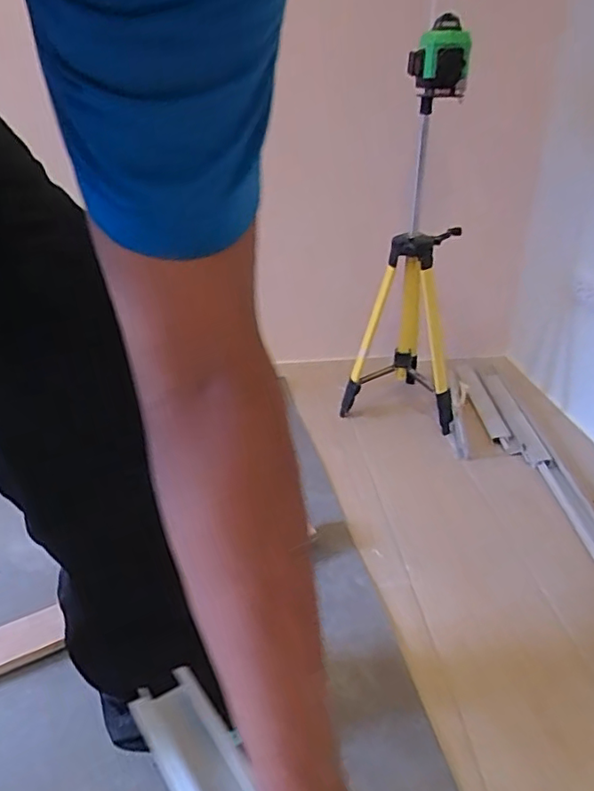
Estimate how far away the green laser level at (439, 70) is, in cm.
102.9
